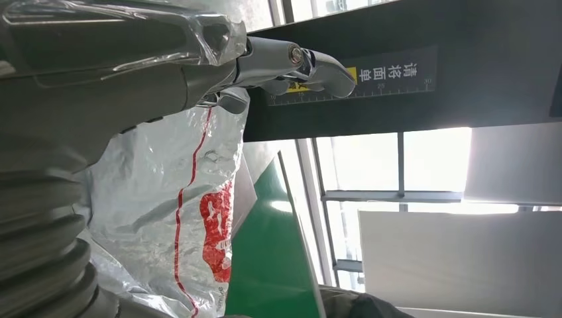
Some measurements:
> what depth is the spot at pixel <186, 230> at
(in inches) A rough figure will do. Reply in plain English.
The spot at pixel <186, 230> is at a depth of 10 inches.
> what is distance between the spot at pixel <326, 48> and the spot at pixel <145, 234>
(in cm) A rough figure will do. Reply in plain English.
Going straight from the spot at pixel <326, 48> to the spot at pixel <145, 234> covers 25 centimetres.
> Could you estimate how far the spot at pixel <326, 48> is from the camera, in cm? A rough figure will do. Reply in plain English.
The camera sees the spot at pixel <326, 48> at a depth of 30 centimetres.
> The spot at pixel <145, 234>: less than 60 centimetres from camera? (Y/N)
Y.
